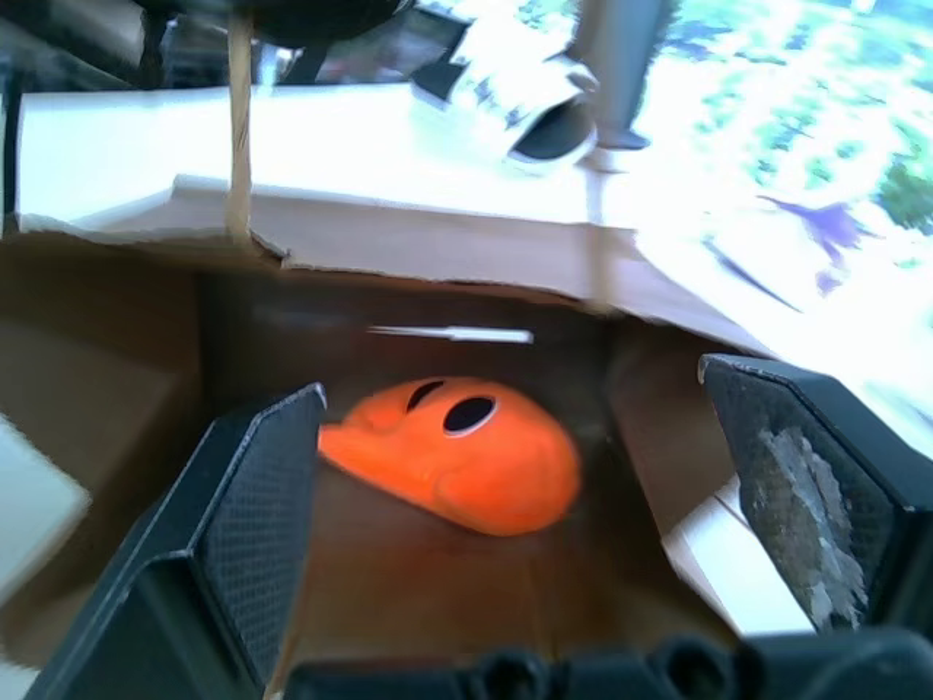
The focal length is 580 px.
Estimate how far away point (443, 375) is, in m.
0.237
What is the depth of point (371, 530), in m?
0.212
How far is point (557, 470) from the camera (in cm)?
21.6
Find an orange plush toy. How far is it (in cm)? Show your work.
Location: (464, 448)
Endpoints: (362, 401), (573, 497)
Apparent size = sqrt((573 - 362)^2 + (497 - 401)^2) = 232 px
Actual size ≈ 8.9 cm
Distance = focal length * actual size / apparent size = 580 * 8.9 / 232 = 22.2 cm
